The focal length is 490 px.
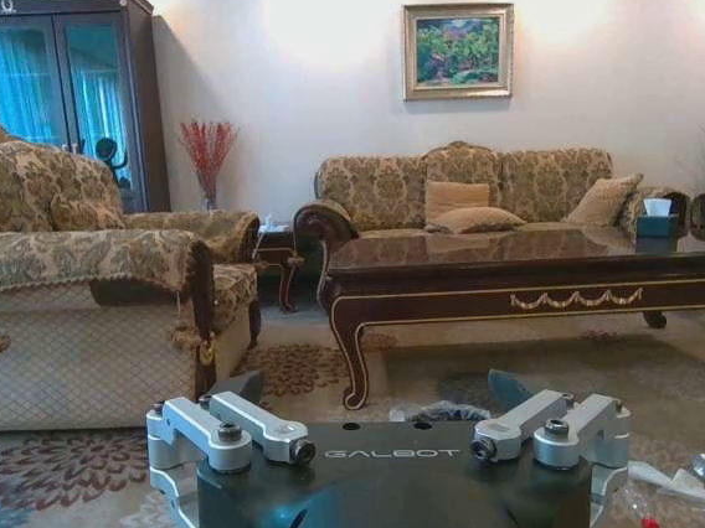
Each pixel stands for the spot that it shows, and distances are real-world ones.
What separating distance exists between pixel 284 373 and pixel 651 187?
7.915ft

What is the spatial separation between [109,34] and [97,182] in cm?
159.6

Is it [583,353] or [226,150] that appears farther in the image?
[226,150]

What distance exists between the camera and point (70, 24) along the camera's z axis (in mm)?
3154

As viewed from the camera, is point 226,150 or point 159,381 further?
point 226,150

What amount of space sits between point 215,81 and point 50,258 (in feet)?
8.693

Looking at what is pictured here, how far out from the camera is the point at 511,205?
3.426m

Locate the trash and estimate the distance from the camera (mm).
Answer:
(683, 477), 1214 mm

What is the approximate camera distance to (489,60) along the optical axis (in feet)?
11.796

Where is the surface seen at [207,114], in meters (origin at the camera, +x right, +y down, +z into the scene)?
(-1.078, -1.115, 3.643)

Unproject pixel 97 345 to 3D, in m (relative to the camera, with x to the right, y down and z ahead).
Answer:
(-0.791, 0.252, 1.503)

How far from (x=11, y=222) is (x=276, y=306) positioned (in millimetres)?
1830

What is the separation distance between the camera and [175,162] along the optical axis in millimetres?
3691

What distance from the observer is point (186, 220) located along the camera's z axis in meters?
2.257

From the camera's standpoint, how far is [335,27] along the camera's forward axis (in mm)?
3561

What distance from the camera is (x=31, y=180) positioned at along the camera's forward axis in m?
1.682

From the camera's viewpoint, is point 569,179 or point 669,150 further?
point 669,150

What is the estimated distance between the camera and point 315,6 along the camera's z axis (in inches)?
139.28
